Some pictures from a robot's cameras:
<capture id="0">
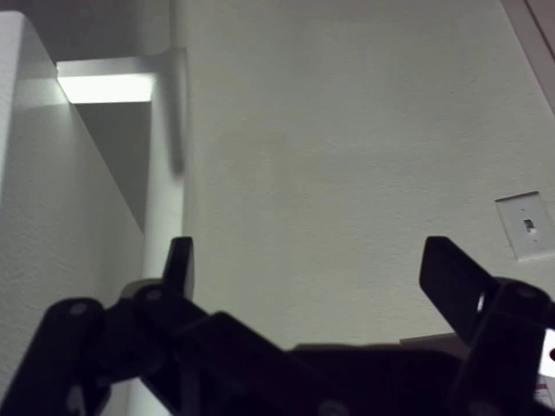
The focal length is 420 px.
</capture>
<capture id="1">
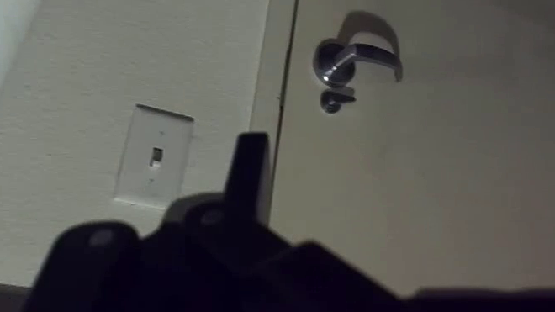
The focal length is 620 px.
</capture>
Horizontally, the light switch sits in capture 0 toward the right.
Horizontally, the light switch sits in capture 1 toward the left.
